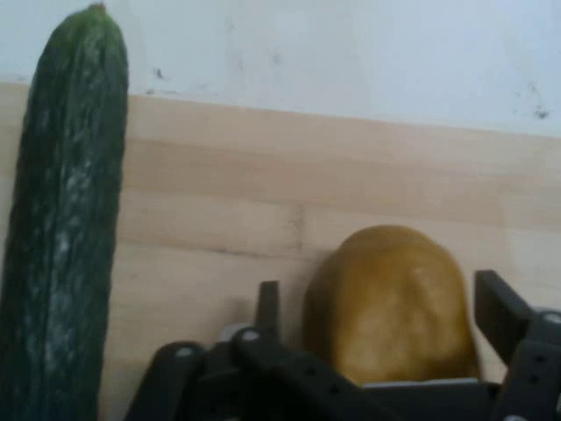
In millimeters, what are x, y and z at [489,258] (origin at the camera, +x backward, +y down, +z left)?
(-240, 22, -94)

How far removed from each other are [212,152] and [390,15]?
0.404ft

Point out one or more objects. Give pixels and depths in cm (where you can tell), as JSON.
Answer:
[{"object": "board", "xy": [263, 192], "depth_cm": 24.5}, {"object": "cucumber", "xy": [62, 218]}]

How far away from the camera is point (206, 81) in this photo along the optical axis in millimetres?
269

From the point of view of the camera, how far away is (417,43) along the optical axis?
279mm

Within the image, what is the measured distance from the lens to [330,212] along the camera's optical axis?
244 mm

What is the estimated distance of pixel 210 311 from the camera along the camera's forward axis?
0.227 metres

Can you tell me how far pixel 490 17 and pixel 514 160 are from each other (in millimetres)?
84

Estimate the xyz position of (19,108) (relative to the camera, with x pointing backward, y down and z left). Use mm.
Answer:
(-256, -49, 125)

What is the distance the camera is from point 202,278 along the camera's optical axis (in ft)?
0.759

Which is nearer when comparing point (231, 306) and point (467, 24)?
point (231, 306)

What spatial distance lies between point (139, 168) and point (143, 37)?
76 millimetres

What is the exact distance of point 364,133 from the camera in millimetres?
258

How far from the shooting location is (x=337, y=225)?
0.241m

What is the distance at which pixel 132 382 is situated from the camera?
0.711ft

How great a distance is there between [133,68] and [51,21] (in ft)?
0.173

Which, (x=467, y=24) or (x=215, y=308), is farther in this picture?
(x=467, y=24)

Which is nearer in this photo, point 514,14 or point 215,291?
point 215,291
